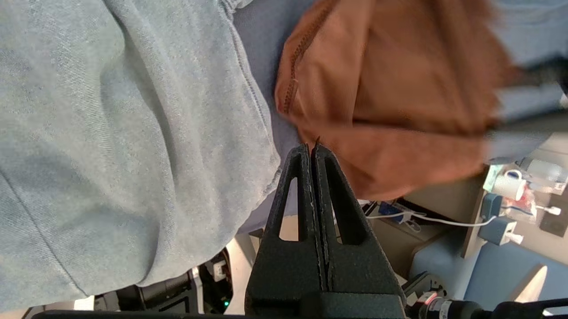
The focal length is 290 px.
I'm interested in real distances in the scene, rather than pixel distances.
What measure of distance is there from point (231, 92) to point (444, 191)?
50.10 inches

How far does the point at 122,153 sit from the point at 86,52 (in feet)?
0.226

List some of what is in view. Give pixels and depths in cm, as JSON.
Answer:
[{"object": "brown garment", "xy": [390, 88], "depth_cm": 30.3}]

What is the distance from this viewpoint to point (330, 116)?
320mm

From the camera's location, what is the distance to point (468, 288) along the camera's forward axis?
1.347 meters

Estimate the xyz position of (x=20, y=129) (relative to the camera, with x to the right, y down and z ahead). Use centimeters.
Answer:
(-15.8, -2.0, 17.0)

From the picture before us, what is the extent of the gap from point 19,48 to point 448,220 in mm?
1442

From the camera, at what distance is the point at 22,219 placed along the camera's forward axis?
192 millimetres

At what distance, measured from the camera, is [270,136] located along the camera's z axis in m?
0.301

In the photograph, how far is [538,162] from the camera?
1182 mm

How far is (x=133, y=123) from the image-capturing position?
0.209m

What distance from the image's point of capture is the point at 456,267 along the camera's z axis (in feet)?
3.970

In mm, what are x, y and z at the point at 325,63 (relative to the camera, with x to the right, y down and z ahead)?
(42, -102, 298)

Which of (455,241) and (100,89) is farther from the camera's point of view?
(455,241)

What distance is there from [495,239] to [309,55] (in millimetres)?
1255

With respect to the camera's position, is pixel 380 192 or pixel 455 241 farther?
pixel 455 241

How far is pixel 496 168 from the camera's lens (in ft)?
3.557

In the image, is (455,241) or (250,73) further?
(455,241)
